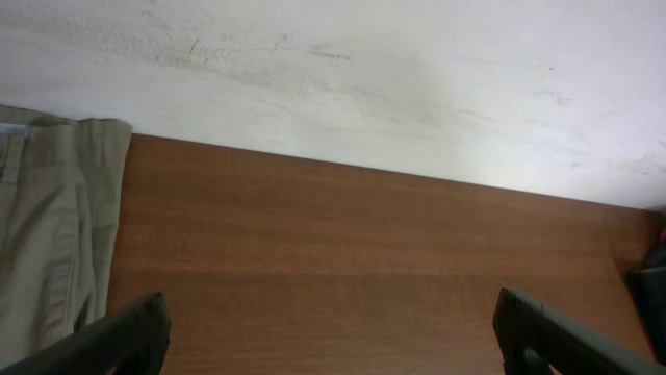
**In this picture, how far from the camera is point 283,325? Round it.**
About 14 in

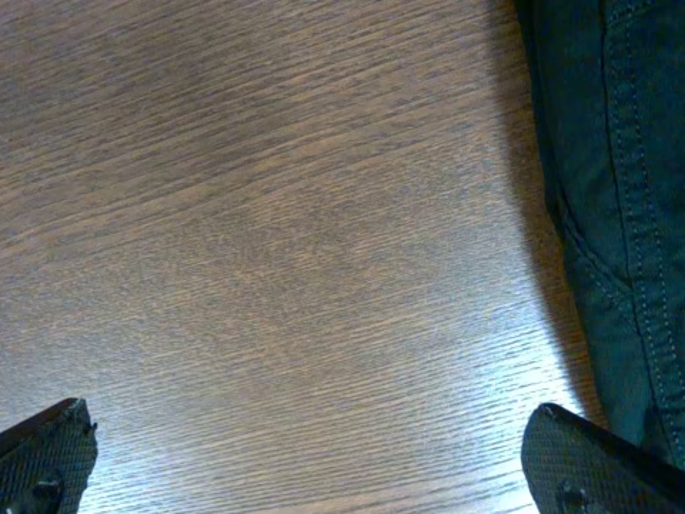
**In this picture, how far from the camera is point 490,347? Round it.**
About 8 in

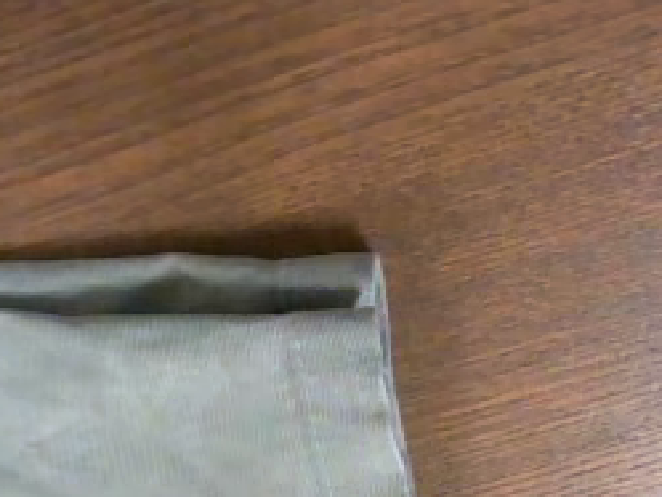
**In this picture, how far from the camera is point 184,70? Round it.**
About 7 in

